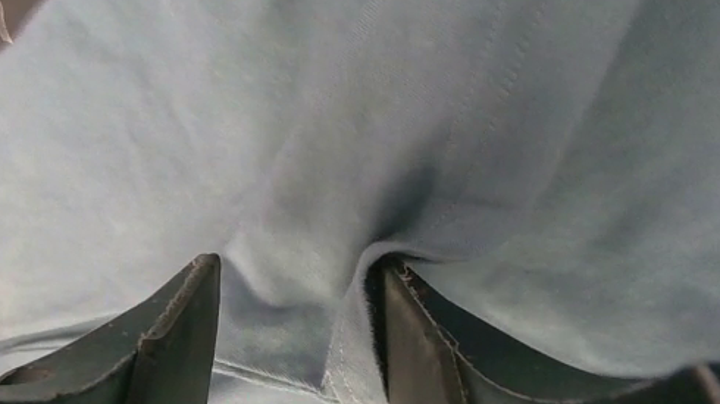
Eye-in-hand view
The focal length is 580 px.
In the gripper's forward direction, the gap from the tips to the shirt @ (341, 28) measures 4.1 centimeters.
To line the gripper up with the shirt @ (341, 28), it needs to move 1.1 centimeters right.
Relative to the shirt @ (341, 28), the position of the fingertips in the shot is lower.
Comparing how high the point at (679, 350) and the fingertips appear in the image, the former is lower.
